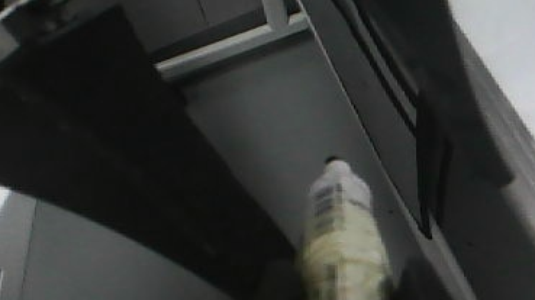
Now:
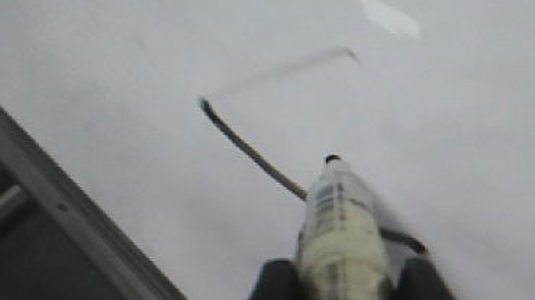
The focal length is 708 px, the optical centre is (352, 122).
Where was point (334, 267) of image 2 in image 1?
moved
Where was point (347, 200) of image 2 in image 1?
moved
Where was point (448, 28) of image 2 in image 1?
out of view
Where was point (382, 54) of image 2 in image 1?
out of view
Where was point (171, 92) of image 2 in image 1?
out of view
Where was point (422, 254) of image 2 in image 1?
out of view
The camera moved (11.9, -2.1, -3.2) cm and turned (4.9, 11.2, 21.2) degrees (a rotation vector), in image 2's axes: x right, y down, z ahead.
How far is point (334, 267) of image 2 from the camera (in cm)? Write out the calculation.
Same point in image 1: it moved, so can't triangulate
Estimated depth ~ 10.0 cm
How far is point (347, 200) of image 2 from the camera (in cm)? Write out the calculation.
Same point in image 1: it moved, so can't triangulate
Estimated depth ~ 12.1 cm
